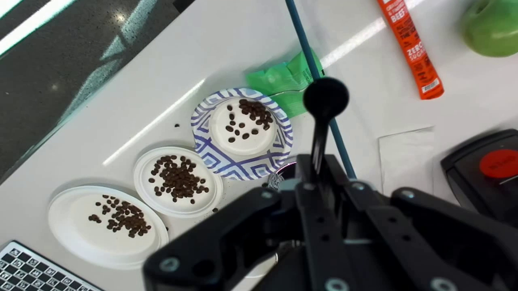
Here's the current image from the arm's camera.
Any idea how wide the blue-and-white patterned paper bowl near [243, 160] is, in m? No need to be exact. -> About 0.14 meters
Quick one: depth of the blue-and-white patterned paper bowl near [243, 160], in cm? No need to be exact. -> About 47 centimeters
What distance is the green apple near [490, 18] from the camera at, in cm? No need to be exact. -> About 32 centimeters
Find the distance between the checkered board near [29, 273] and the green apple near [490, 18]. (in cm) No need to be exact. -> About 89 centimeters
